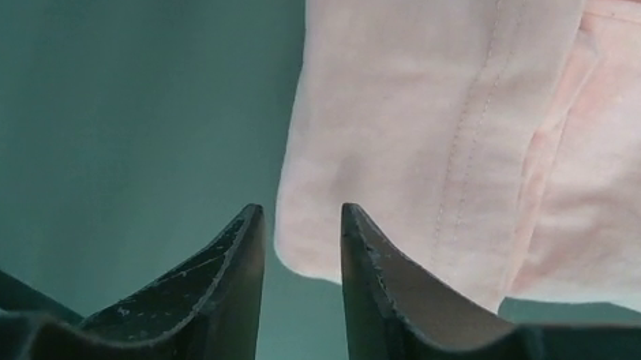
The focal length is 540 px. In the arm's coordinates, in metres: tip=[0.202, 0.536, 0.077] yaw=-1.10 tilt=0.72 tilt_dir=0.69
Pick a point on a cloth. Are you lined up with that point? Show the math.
Cloth: at (525, 89)
Where the gripper would land, going straight down: (324, 180)
Gap right in the picture ~ 0.063 m
Gap up in the picture ~ 0.034 m
Picture right, in the arm's axes = (cos(yaw), sin(yaw)) = (cos(-1.10), sin(-1.10)) = (0.454, -0.891)
Picture up, in the arm's axes = (-sin(yaw), cos(yaw)) = (0.891, 0.454)
Move = gap right * picture right + gap up * picture up = 0.063 * (0.454, -0.891) + 0.034 * (0.891, 0.454) = (0.059, -0.041) m
Target = tip + move = (0.202, 0.536) + (0.059, -0.041) = (0.261, 0.495) m
Length of the move = sqrt(0.059**2 + (-0.041)**2) = 0.072 m
Lined up (within 0.02 m)? 0.072 >= 0.02, so no
